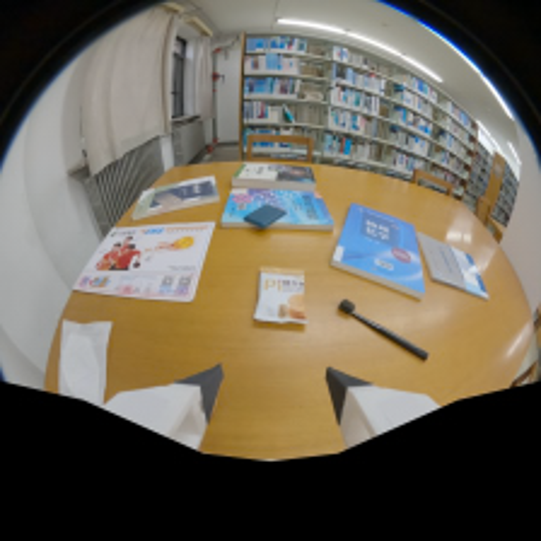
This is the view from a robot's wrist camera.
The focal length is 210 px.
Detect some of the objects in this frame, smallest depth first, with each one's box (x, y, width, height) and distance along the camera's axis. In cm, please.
- black toothbrush: [338, 299, 89, 61]; 30.7 cm
- white snack packet: [254, 268, 53, 56]; 32.3 cm
- white magazine: [72, 222, 143, 80]; 37.7 cm
- blue book: [331, 203, 94, 96]; 42.3 cm
- blue book: [220, 188, 113, 44]; 51.1 cm
- wooden chair: [246, 133, 68, 29]; 104.6 cm
- metal radiator: [85, 138, 79, 96]; 116.0 cm
- metal radiator: [171, 116, 34, 51]; 257.5 cm

